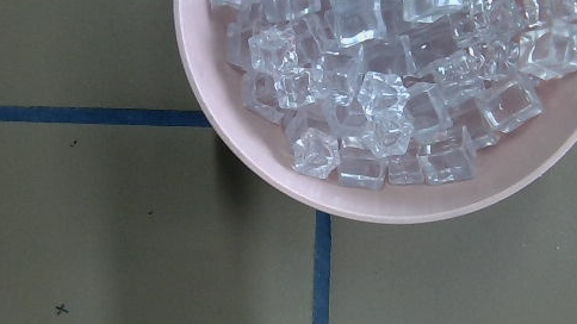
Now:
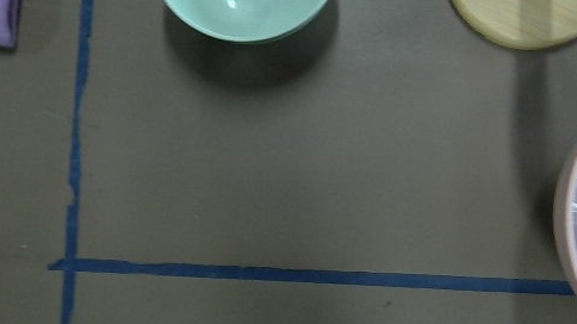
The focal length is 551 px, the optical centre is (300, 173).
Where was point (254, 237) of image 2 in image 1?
out of view
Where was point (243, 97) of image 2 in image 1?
out of view
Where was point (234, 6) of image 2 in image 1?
out of view
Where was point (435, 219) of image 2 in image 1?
[122, 40]
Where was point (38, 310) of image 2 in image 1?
out of view
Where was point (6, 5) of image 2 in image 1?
out of view
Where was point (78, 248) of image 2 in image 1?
out of view
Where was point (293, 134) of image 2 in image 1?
out of view
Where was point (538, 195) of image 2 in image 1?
hidden
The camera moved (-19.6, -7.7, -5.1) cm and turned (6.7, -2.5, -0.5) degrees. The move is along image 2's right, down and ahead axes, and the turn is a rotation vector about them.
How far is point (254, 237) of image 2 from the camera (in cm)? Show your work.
In image 1: out of view, so can't triangulate
Depth by eye ≈ 41.6 cm
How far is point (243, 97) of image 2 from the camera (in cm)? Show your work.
In image 1: out of view, so can't triangulate
Depth by eye ≈ 42.4 cm
